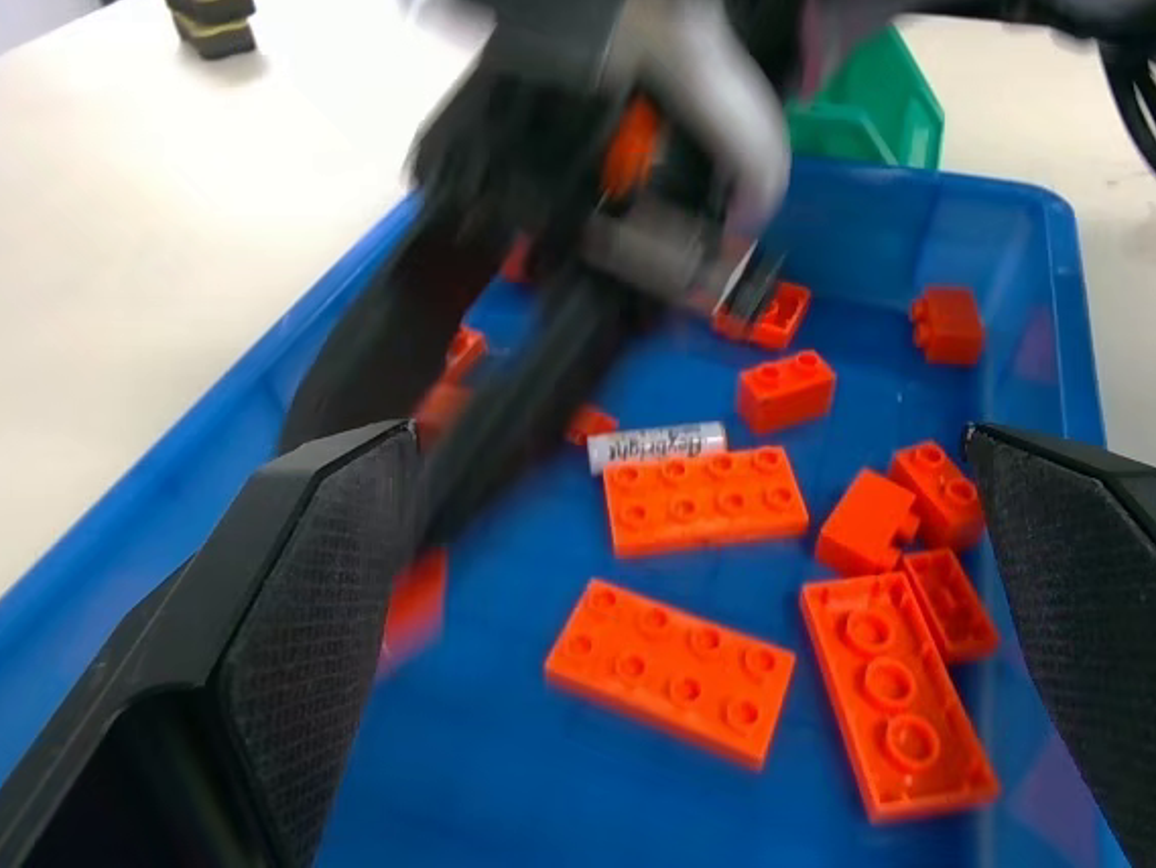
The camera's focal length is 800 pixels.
In image coordinates where y increases downward, which object has the bigger y value: the orange brick seen at <653, 663> or the battery seen at <685, 440>? the orange brick
If this photo were flipped upside down, would the orange brick seen at <653, 663> appear above the battery seen at <685, 440>? yes
